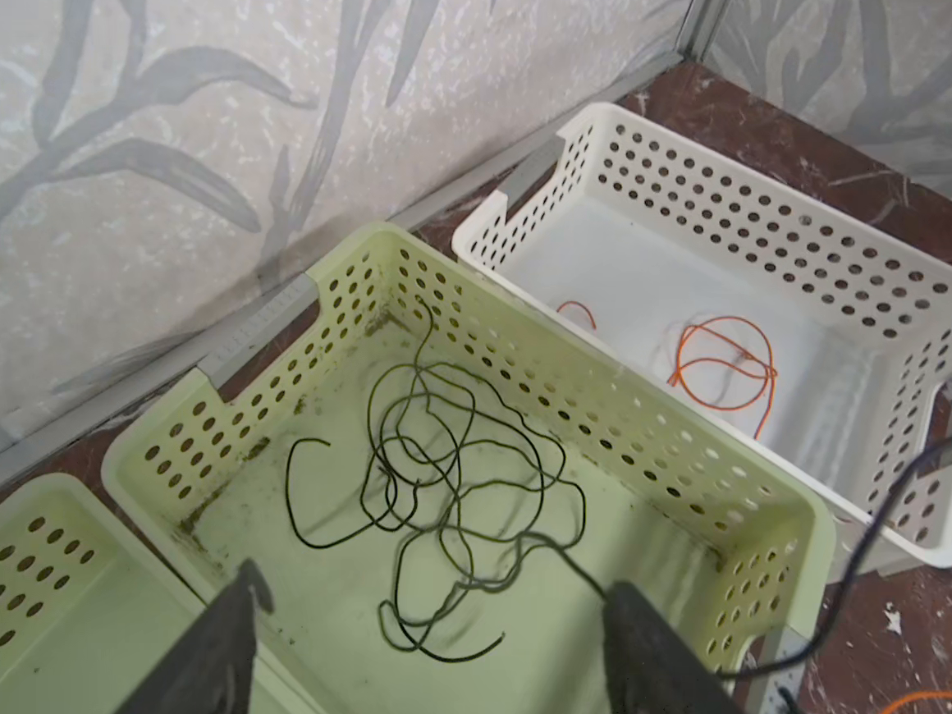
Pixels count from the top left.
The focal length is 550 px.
1. I need the distance from the fingertips to the green basket at (703, 524).
1: 1117 mm
2: 2195 mm
3: 568 mm
4: 289 mm
4
2. Relative to the hand, does the white basket at (659, 234) fall on the left or right?
1: left
2: right
2
3. How far to go forward till I'm level with the white basket at (659, 234)?
1: 192 mm
2: 794 mm
3: 391 mm
3
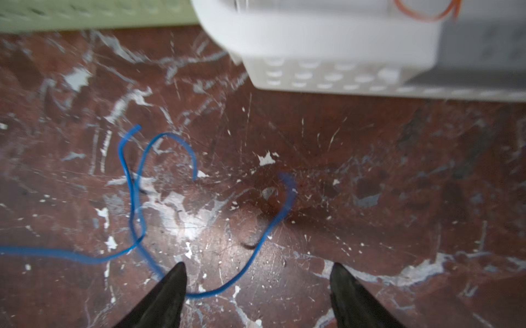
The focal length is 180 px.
4. I need the distance from the fingertips to the white basket at (359, 49).
1: 442 mm
2: 265 mm
3: 159 mm
4: 95 mm
4
5. Relative to the hand, does the green basket at (108, 10) fall on the left or right?
1: right
2: left
2
6. How far to go forward till I'm level with the green basket at (108, 10)?
1: 42 mm
2: 22 mm
3: 12 mm
4: 80 mm
4
